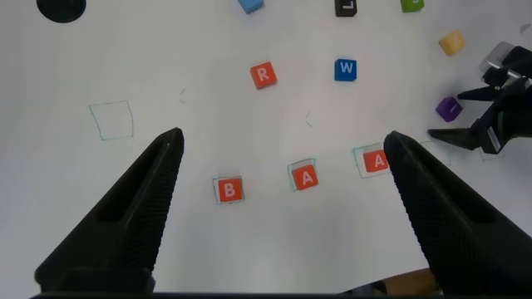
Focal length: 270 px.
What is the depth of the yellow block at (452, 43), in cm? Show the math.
Real size ≈ 3.5 cm
Endpoints: (447, 34), (457, 52)
Apparent size = sqrt((457 - 447)^2 + (52 - 34)^2) = 21 px
Distance from the camera = focal length * real size / apparent size = 270 * 3.5 / 21 = 45.0 cm
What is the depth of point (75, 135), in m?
0.349
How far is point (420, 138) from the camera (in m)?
0.438
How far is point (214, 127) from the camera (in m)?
0.381
